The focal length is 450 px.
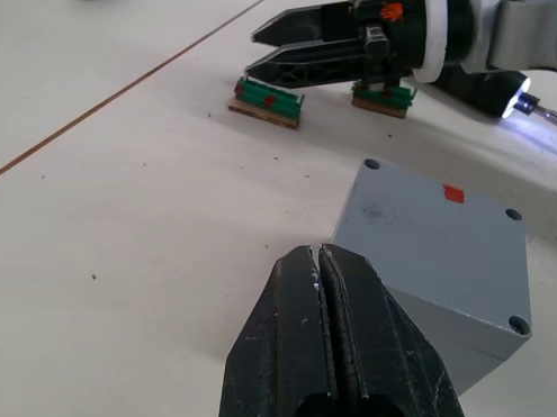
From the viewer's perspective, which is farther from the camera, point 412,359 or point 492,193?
point 492,193

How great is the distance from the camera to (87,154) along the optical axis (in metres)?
0.265

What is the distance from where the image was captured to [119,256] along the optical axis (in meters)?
0.219

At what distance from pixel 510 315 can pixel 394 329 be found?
0.373 feet

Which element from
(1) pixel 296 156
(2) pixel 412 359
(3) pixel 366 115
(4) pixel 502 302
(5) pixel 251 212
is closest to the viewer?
(2) pixel 412 359

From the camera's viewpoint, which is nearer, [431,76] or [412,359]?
[412,359]

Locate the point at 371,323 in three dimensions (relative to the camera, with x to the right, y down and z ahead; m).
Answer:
(0.014, 0.018, 0.067)

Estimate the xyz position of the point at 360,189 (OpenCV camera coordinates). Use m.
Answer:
(0.036, -0.008, 0.196)

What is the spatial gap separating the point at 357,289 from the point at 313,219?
0.607 ft

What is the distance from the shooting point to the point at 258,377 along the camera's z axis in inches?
2.42

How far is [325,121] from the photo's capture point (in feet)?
1.082

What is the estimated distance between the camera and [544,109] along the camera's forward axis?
14.39 inches

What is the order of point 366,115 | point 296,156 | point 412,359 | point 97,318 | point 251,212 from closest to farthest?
point 412,359 < point 97,318 < point 251,212 < point 296,156 < point 366,115

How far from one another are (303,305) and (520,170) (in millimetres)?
320

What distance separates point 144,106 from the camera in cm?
30.7

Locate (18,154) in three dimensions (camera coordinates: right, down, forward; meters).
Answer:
(-0.152, -0.032, 0.256)

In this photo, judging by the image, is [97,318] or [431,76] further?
[431,76]

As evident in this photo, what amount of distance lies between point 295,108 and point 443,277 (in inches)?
7.06

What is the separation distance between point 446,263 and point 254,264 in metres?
0.097

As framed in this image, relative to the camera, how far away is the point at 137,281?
0.691ft

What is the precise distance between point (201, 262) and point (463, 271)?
0.123 m

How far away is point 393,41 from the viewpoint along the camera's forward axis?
275 mm

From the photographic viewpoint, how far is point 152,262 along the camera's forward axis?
21.9 centimetres
